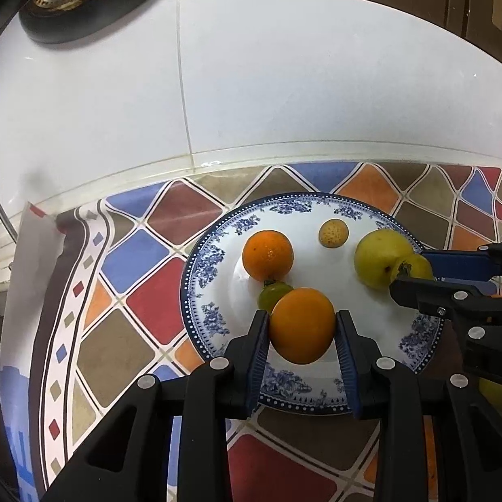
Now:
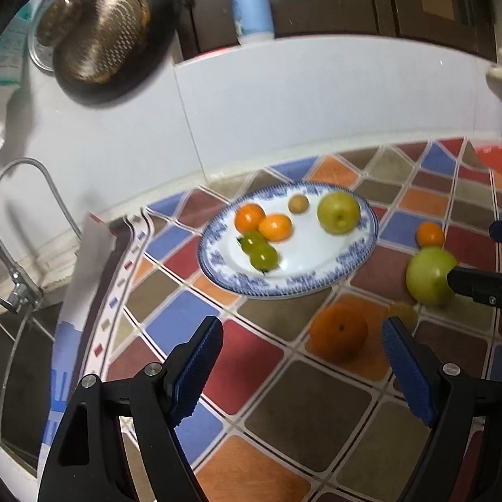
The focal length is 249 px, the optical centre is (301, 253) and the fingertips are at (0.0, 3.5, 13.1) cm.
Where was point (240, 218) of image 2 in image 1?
[256, 253]
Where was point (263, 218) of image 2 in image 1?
[290, 258]
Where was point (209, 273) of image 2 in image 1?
[200, 343]
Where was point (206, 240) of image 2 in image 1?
[194, 277]
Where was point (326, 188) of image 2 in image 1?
[365, 211]
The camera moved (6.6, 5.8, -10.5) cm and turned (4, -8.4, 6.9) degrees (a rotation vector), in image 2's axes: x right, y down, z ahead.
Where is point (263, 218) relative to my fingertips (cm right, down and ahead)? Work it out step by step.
In image 1: (290, 258)
Lens distortion: small
Corrected for the turn = (290, 258) rotated by (-4, 8.4, -6.9) degrees = (328, 275)
Disparity in x = 328 - 263 = 65 px
Pixels from centre = 328 - 301 = 27 px
Depth = (focal length * move right - pixels from centre * move ahead) / disparity = (249 * 6.6 - 27 * (-10.5)) / 65 = (1643.4 - (-283.5)) / 65 = 1926.9 / 65 = 29.6 cm
Right of the camera = (x - centre x) * depth / focal length = (263 - 301) * 29.6 / 249 = -4.5 cm
Down from the camera = (y - centre y) * depth / focal length = (218 - 253) * 29.6 / 249 = -4.2 cm
Offset = (right, down, depth) - fingertips = (-4.5, -4.2, 29.6) - (0.0, 3.5, 13.1) = (-4.5, -7.7, 16.5) cm
Between the fingers? no
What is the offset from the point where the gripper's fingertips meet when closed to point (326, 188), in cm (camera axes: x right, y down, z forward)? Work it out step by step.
In image 1: (365, 211)
Lens distortion: small
Corrected for the turn = (365, 211) rotated by (-4, 8.4, -6.9) degrees = (400, 217)
Disparity in x = 400 - 326 = 74 px
Pixels from centre = 400 - 301 = 99 px
Depth = (focal length * move right - pixels from centre * move ahead) / disparity = (249 * 6.6 - 99 * (-10.5)) / 74 = (1643.4 - (-1039.5)) / 74 = 2682.9 / 74 = 36.3 cm
Right of the camera: about 3.7 cm
Down from the camera: about -9.9 cm
Offset = (right, down, depth) - fingertips = (3.7, -9.9, 36.3) - (0.0, 3.5, 13.1) = (3.7, -13.4, 23.2) cm
Between the fingers? no
